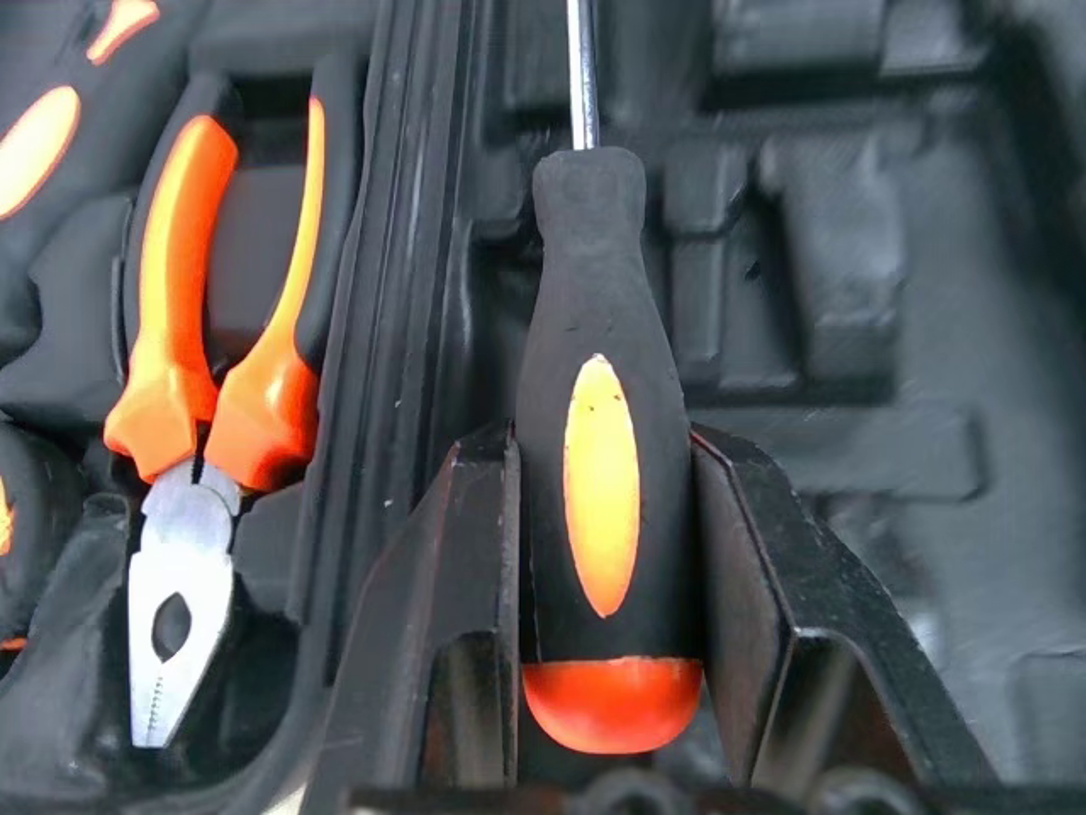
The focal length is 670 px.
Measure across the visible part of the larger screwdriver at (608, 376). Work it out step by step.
Physical span ≈ 2.0 cm
Edge pixels: (521, 379), (676, 374)
Span in the image = sqrt((676 - 521)^2 + (379 - 374)^2) = 155 px
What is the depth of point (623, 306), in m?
0.086
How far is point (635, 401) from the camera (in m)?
0.079
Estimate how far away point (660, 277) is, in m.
0.130
